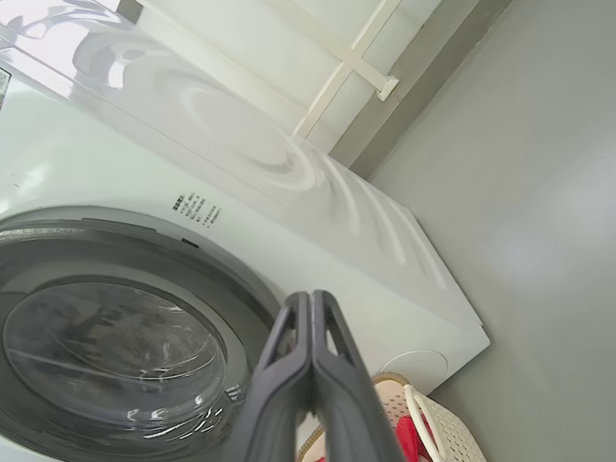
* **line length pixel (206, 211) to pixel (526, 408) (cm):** 44.4
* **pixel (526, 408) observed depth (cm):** 49.0
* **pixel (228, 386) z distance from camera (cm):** 56.0
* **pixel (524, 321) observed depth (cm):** 55.1
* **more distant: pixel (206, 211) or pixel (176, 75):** pixel (176, 75)
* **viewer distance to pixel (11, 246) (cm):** 38.2
